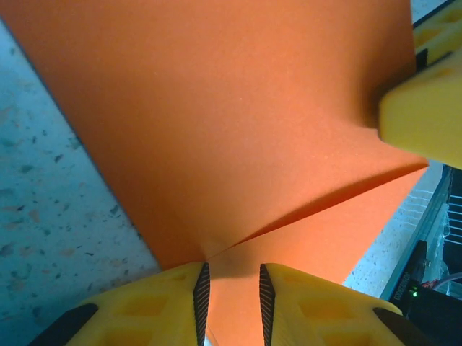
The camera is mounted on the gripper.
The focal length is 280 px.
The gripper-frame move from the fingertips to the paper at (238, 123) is 0cm right, 5cm up and 1cm forward.
